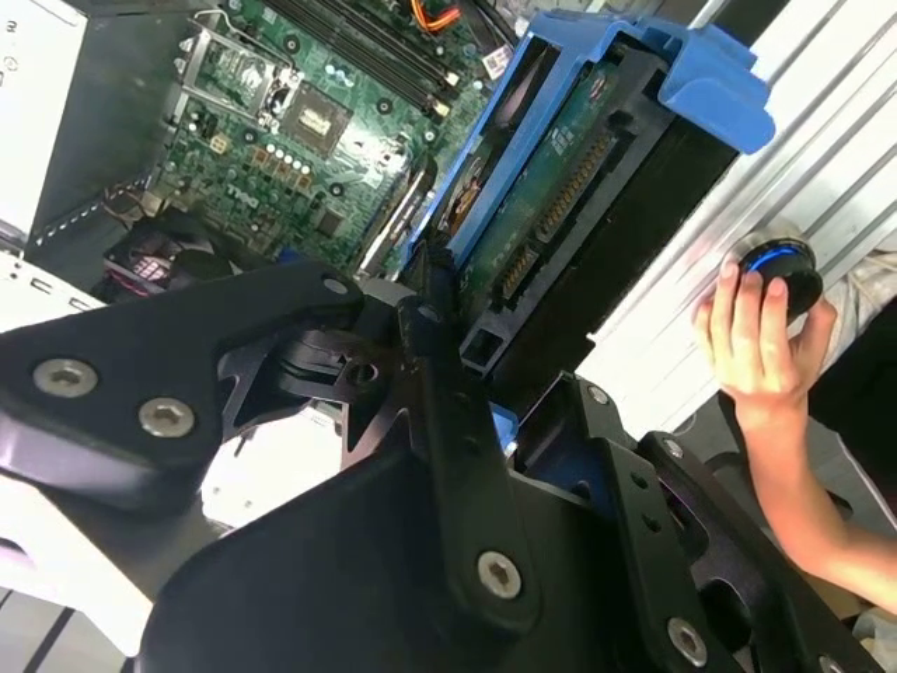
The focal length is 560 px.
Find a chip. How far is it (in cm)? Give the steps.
Position in the image: (316, 119)
Endpoints: (290, 105), (341, 135)
Size in pixels = √((341 - 290)² + (135 - 105)²) = 59 px
Physical size ≈ 4.1 cm
Distance = focal length · physical size / size in pixels = 560 · 4.1 / 59 = 38.9 cm
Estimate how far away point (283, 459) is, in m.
0.623
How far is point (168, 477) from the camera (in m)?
0.063
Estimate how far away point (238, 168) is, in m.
0.431
